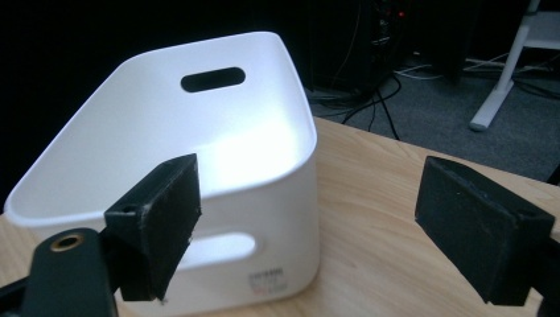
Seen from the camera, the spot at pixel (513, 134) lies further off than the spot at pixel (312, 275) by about 1018 millimetres.
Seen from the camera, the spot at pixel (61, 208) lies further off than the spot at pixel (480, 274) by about 142 millimetres.
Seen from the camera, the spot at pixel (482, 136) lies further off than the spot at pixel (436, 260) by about 1015 millimetres.
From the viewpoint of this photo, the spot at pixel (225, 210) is 152 millimetres away.
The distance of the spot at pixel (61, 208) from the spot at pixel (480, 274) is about 254 millimetres.
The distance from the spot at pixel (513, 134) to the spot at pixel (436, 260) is 1352 millimetres.
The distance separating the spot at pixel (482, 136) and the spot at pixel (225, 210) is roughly 1453 millimetres.
